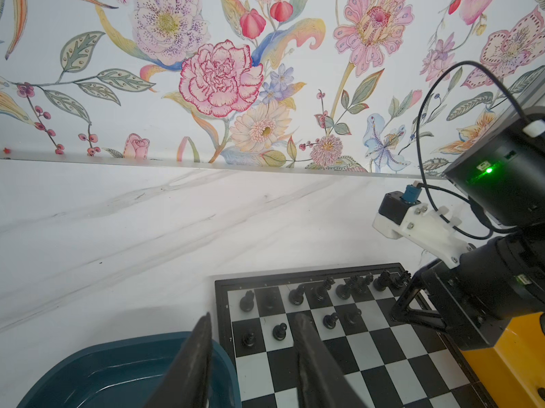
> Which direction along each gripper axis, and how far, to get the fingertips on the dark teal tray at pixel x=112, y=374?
Left: 13.7 centimeters, down: 15.9 centimeters, forward: 6.9 centimeters.
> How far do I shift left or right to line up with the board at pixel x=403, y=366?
Right: 18.5 centimeters.
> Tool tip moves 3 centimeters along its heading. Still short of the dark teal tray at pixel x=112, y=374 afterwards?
Yes.
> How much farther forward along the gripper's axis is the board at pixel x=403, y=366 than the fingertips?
10.1 centimeters.
